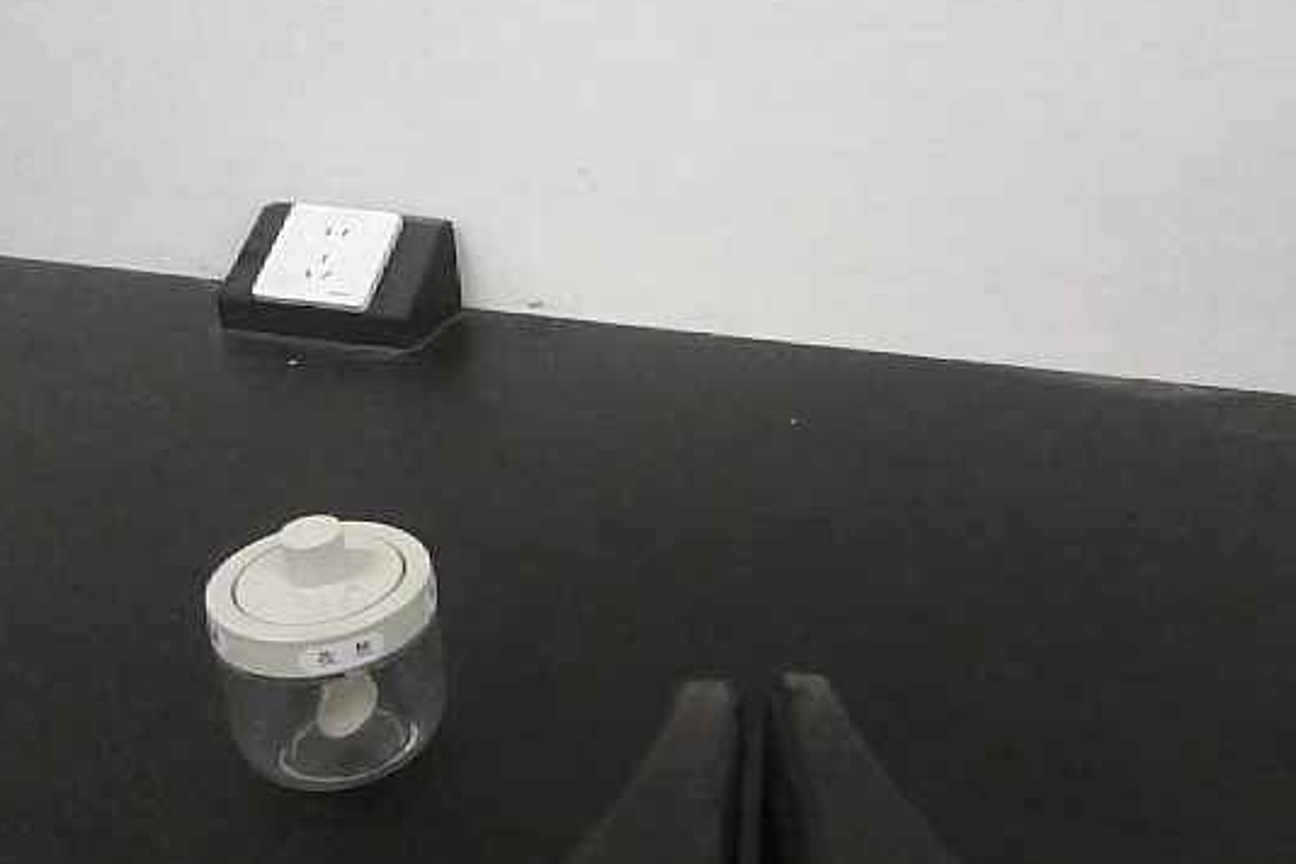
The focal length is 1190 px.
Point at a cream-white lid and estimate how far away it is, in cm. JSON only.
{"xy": [324, 598], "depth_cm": 43.6}
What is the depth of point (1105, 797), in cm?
47.9
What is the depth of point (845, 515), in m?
0.667
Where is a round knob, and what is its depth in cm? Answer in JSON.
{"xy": [311, 542], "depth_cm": 43.4}
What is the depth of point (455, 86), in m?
0.849
